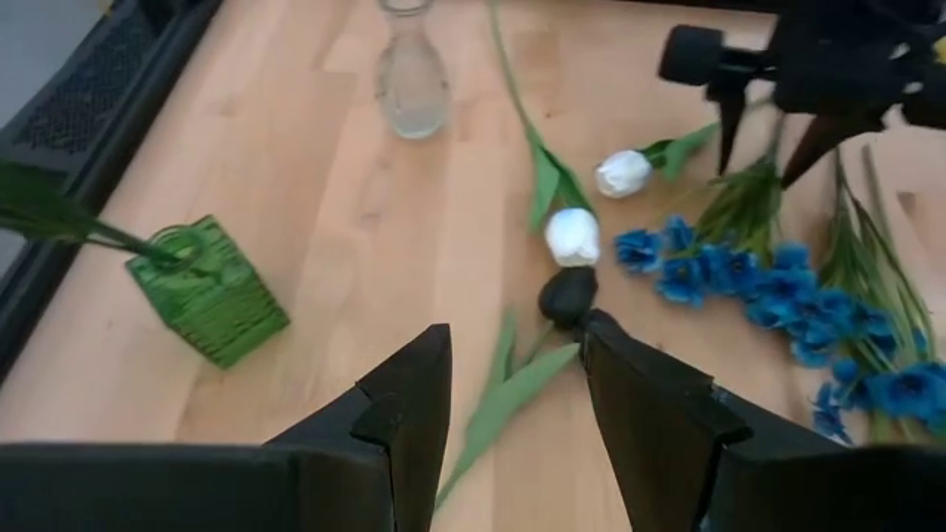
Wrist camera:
Q1. Should the camera pan right to bring the green vase at pixel column 212, row 300 to the centre of the shot?
A1. no

Q2. If this photo were mirrored left to right, would the green vase at pixel column 212, row 300 end up on the left half?
A2. no

